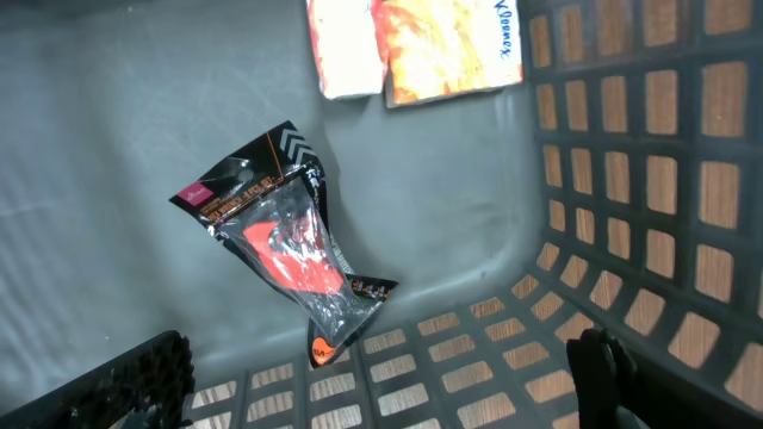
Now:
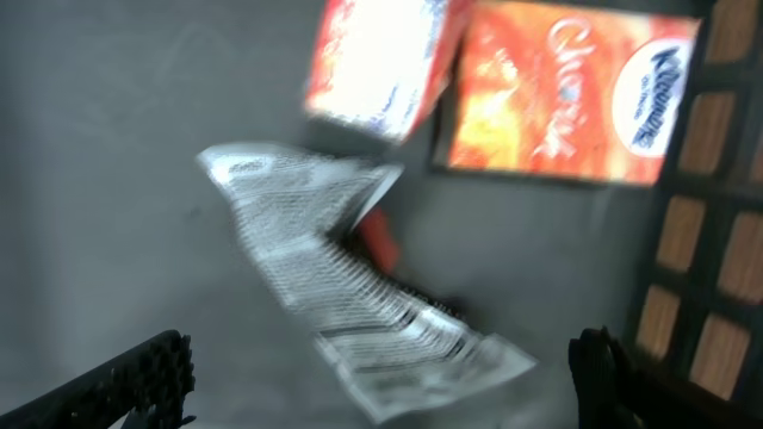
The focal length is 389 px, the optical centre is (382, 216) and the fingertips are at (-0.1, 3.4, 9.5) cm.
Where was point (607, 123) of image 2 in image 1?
[479, 52]
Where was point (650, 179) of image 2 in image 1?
[518, 78]
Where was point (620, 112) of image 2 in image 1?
[484, 44]
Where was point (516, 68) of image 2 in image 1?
[418, 34]
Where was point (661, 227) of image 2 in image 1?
[537, 106]
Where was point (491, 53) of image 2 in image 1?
[401, 29]
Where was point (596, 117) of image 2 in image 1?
[471, 50]
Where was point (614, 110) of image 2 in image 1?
[479, 43]
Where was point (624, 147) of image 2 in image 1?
[494, 63]
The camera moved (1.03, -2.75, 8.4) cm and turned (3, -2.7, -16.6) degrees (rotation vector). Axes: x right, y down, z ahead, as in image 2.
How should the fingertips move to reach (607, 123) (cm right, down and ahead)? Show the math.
In image 1: (479, 52)
Lens distortion: small
With the camera's turn undone = (479, 52) rotated by (-3, 2.7, 16.6) degrees = (537, 110)
Shift in x = 537 - 607 = -70 px
Pixels from centre = 537 - 382 = 155 px
Depth = (focal length * move right - pixels from centre * move ahead) / shift = (389 * 1.03 - 155 * 8.4) / (-70) = (400.67 - 1302) / (-70) = -901.33 / (-70) = 12.9 cm
Right of the camera = (x - centre x) * depth / focal length = (607 - 382) * 12.9 / 389 = 7.5 cm
Down from the camera = (y - centre y) * depth / focal length = (123 - 216) * 12.9 / 389 = -3.1 cm
Offset = (right, down, depth) - fingertips = (7.5, -3.1, 12.9) - (-0.1, 3.4, 9.5) = (7.6, -6.5, 3.4) cm
Would closing now pinch that exact spot? no
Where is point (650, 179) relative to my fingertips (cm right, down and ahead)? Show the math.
In image 1: (518, 78)
Lens distortion: small
With the camera's turn undone = (518, 78) rotated by (-3, 2.7, 16.6) degrees = (568, 145)
Shift in x = 568 - 650 = -82 px
Pixels from centre = 568 - 382 = 186 px
Depth = (focal length * move right - pixels from centre * move ahead) / shift = (389 * 1.03 - 186 * 8.4) / (-82) = (400.67 - 1562.4) / (-82) = -1161.73 / (-82) = 14.2 cm
Right of the camera = (x - centre x) * depth / focal length = (650 - 382) * 14.2 / 389 = 9.8 cm
Down from the camera = (y - centre y) * depth / focal length = (179 - 216) * 14.2 / 389 = -1.4 cm
Offset = (right, down, depth) - fingertips = (9.8, -1.4, 14.2) - (-0.1, 3.4, 9.5) = (9.9, -4.8, 4.7) cm
Would closing now pinch that exact spot? no
